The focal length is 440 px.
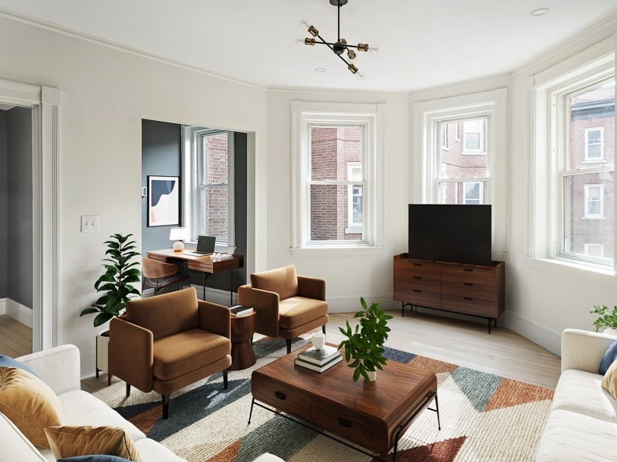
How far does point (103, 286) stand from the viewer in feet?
11.6

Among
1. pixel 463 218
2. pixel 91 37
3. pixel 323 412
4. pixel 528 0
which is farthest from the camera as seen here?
pixel 463 218

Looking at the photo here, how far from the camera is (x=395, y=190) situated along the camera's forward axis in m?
5.42

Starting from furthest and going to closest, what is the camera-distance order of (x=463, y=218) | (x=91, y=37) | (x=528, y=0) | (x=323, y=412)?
(x=463, y=218)
(x=91, y=37)
(x=528, y=0)
(x=323, y=412)

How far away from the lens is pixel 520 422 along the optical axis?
2.72 m

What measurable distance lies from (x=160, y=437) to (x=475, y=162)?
13.9 ft

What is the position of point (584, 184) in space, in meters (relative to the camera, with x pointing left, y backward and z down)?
(-2.44, -3.86, -0.41)

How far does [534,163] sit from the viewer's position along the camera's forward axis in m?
4.21

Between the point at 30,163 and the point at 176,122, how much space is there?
1.29 m

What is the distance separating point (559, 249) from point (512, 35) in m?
2.03

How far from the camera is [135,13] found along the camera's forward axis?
317 cm

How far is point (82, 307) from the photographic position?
3551 mm

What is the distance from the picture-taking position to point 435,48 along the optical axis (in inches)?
153

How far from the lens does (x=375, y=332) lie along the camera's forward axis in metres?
2.44

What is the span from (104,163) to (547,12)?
11.8 feet

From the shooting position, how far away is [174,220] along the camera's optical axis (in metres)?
6.62

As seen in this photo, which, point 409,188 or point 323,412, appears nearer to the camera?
point 323,412

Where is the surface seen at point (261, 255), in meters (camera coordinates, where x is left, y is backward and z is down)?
(0.55, -5.16, 0.29)

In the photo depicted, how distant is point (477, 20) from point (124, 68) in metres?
2.88

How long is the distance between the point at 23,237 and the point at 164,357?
243cm

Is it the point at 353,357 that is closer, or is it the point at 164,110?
the point at 353,357

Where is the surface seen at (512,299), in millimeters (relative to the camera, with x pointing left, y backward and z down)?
(-2197, -4684, 741)

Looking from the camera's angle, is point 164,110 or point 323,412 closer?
point 323,412
